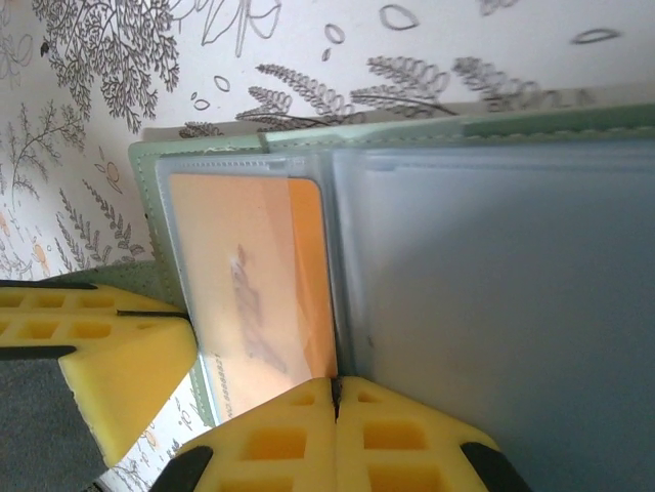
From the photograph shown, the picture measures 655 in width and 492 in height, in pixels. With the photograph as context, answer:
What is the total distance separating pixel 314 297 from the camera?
0.089 m

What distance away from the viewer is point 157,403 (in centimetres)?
11.6

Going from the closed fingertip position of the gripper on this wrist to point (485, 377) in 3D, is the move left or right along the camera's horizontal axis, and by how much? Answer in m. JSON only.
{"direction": "right", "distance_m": 0.026}

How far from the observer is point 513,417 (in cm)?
7.0

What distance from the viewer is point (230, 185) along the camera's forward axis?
3.83 inches

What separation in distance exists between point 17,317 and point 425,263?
0.109 m

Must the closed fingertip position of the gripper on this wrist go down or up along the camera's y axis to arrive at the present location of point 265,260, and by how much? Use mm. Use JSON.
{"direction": "up", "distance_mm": 32}

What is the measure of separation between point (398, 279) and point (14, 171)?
0.230 m

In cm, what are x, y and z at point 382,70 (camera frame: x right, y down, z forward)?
(0.9, -3.1, 7.0)

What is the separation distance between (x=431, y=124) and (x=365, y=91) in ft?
0.047

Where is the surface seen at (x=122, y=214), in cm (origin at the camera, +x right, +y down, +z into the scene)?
(-7.8, -1.2, 14.9)

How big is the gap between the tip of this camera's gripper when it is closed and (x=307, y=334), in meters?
0.016

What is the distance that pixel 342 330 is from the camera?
8.9cm

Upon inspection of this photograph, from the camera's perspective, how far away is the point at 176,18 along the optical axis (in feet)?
0.324

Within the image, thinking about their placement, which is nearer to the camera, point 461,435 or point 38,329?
point 461,435

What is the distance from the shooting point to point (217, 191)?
0.331 ft

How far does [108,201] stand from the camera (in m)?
0.153

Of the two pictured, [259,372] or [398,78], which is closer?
[398,78]

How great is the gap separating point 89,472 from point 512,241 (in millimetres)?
117

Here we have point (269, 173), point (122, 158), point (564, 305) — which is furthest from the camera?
point (122, 158)

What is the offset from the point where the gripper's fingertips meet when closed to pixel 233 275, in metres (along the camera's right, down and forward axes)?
(-0.027, -0.028, 0.013)

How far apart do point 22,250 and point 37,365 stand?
20.4cm

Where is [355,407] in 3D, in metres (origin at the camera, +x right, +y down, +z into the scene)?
(0.005, 0.031, 0.075)

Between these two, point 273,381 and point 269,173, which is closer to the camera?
point 269,173

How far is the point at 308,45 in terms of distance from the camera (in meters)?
0.078

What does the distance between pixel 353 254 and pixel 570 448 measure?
0.164ft

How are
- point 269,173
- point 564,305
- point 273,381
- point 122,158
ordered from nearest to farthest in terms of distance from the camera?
point 564,305 < point 269,173 < point 273,381 < point 122,158
